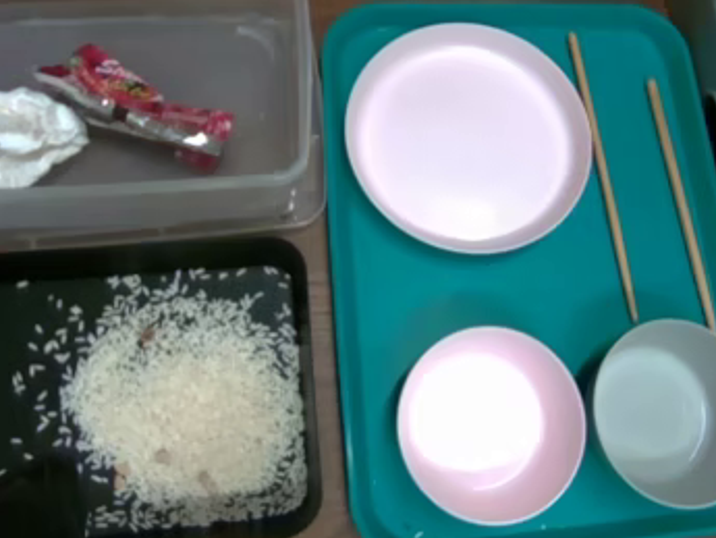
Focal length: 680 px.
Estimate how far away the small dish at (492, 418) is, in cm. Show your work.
Actual span: about 12.1 cm
Edge pixels: (490, 327), (490, 524)
Span in pixels = 524 - 327 = 197 px
Distance = focal length * actual span / span in pixels = 680 * 12.1 / 197 = 41.8 cm
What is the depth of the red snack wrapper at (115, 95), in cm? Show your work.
Actual span: about 13.3 cm
Edge pixels: (54, 65), (221, 149)
Span in pixels = sqrt((221 - 54)^2 + (149 - 65)^2) = 187 px
Distance = focal length * actual span / span in pixels = 680 * 13.3 / 187 = 48.4 cm
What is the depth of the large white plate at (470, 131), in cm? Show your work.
Actual span: about 18.3 cm
Edge pixels: (347, 138), (590, 138)
Span in pixels = 590 - 347 = 243 px
Distance = focal length * actual span / span in pixels = 680 * 18.3 / 243 = 51.2 cm
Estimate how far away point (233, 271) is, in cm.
46.8
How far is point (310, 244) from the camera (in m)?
0.481
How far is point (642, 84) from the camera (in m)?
0.553
